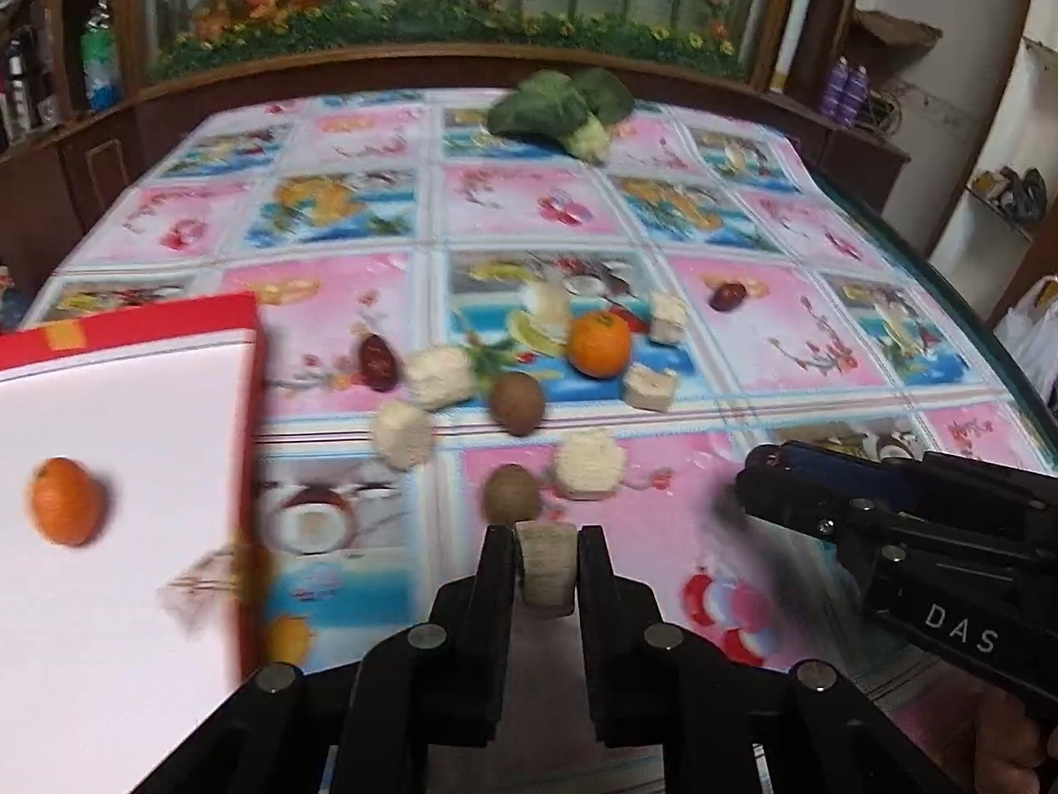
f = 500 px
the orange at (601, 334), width approx. 2.9 cm
